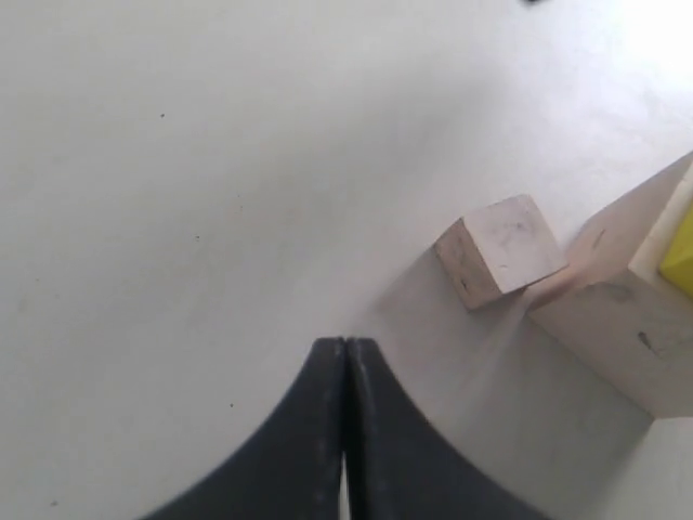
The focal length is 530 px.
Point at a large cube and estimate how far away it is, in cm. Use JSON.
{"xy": [623, 319], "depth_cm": 22.5}
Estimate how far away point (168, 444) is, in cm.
22.5
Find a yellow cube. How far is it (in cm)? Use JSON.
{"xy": [682, 255], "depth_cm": 19.3}
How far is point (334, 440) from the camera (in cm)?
7.8
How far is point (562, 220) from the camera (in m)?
0.300
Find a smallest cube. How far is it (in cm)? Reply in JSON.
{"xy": [500, 249], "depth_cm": 24.0}
